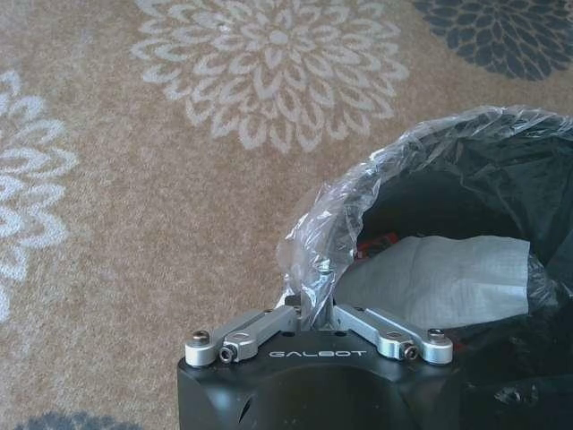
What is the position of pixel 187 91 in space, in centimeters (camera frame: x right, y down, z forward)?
(-14.8, -18.9, 51.7)

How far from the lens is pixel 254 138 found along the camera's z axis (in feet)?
1.669

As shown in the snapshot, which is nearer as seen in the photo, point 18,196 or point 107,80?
point 18,196

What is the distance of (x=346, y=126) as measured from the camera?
1.789ft

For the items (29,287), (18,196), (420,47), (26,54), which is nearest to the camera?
(29,287)

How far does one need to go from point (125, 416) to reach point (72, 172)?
0.971ft

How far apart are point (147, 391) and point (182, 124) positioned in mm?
339

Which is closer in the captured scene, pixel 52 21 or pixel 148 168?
pixel 148 168

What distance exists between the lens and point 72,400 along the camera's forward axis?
0.362m

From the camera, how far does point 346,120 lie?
0.549 meters

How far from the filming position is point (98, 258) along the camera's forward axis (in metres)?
0.415

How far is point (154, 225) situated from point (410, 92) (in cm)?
46.0

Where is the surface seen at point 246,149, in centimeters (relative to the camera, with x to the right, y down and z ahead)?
(-5.9, -10.0, 50.0)

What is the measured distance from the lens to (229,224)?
457 millimetres

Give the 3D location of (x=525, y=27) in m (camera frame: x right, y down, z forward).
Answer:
(0.481, -0.390, 0.708)

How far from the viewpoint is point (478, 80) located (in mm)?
633

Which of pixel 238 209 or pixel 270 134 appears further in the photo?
pixel 270 134

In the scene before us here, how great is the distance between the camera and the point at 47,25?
514 millimetres

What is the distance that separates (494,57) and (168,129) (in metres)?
0.608

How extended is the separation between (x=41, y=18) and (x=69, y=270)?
15.36 inches

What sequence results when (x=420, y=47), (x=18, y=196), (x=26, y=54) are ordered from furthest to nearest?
(x=420, y=47), (x=26, y=54), (x=18, y=196)

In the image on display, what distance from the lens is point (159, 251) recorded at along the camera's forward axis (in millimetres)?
430

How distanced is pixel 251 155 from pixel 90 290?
0.862 ft
